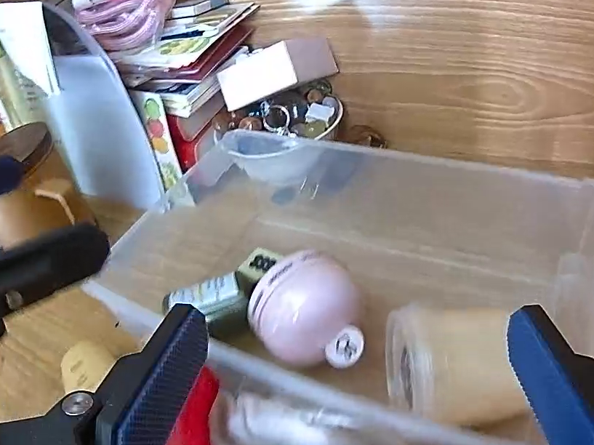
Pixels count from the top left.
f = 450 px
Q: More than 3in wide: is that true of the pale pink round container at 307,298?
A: No
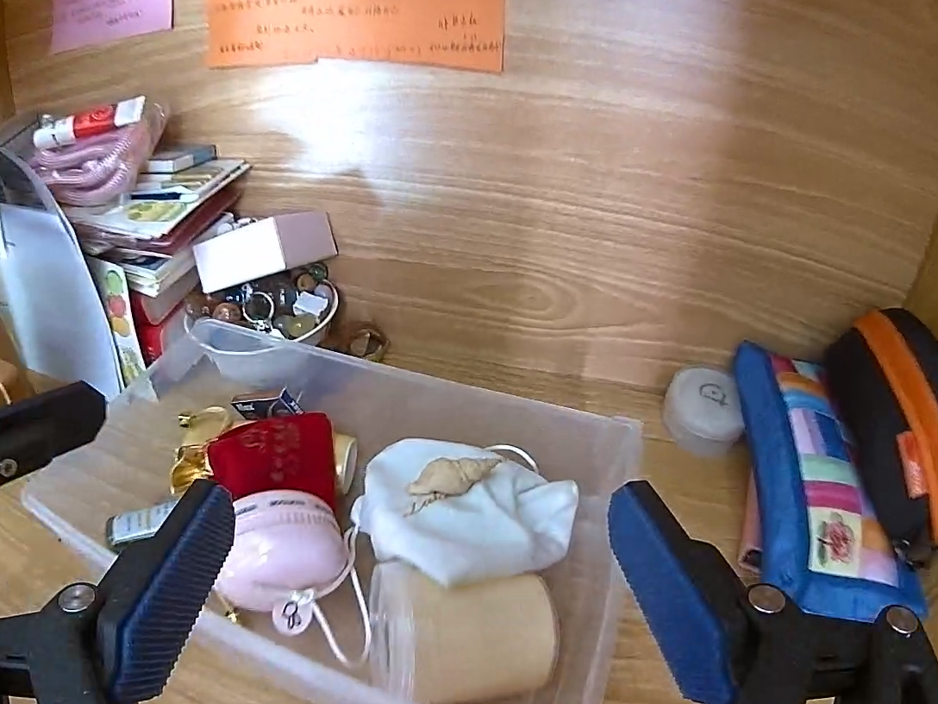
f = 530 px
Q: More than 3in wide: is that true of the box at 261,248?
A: No
